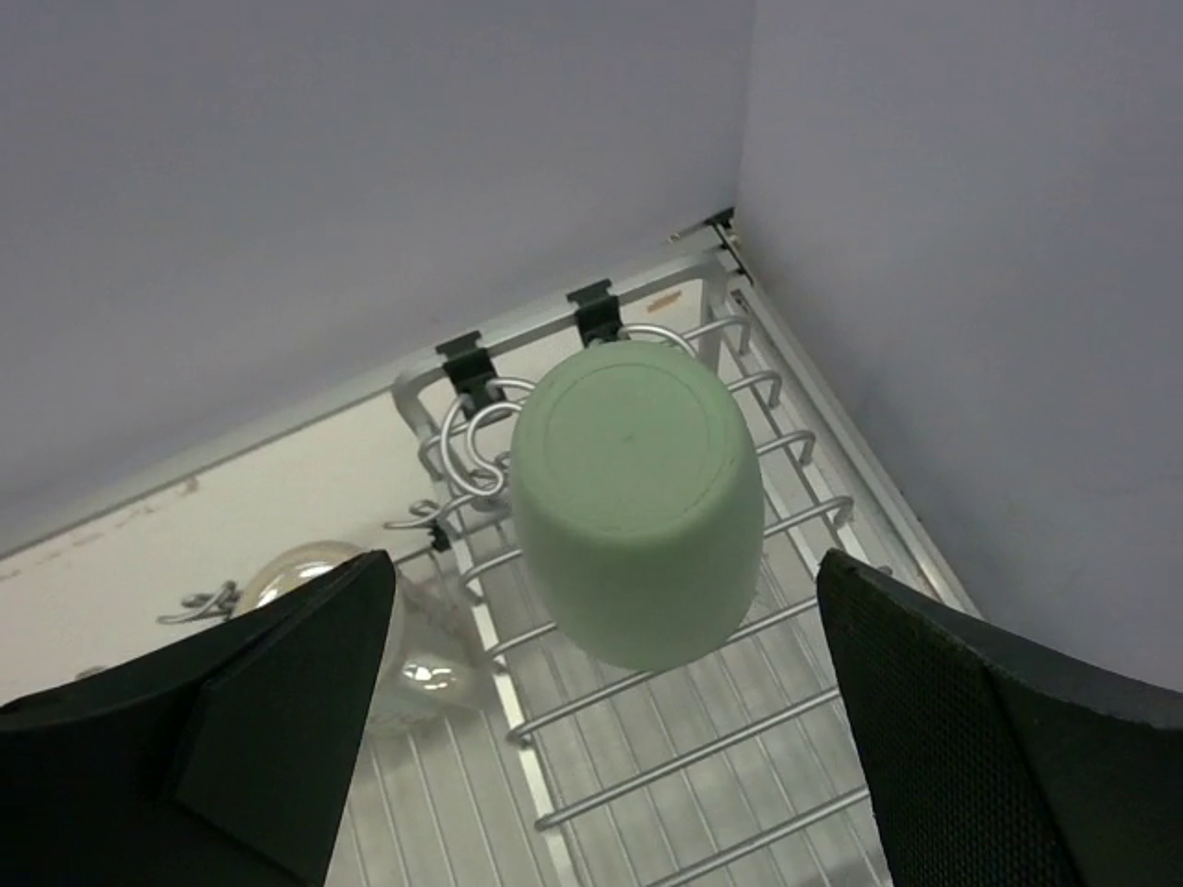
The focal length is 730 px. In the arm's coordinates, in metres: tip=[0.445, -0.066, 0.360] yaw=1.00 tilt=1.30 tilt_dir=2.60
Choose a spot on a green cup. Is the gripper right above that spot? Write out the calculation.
Green cup: at (634, 470)
Spot straight below the gripper: (603, 553)
Offset right in the image: about 0.007 m
Offset up in the image: about 0.017 m
Image right, in the arm's axes = (cos(yaw), sin(yaw)) = (cos(1.00), sin(1.00)) = (0.540, 0.841)
Image up, in the arm's axes = (-sin(yaw), cos(yaw)) = (-0.841, 0.540)
Move = offset right * image right + offset up * image up = 0.007 * (0.540, 0.841) + 0.017 * (-0.841, 0.540) = (-0.011, 0.015) m
Target = tip + move = (0.445, -0.066) + (-0.011, 0.015) = (0.434, -0.051) m
Distance to move = sqrt((-0.011)^2 + 0.015^2) = 0.019 m
Lined up (within 0.02 m)? 0.019 < 0.02, so yes
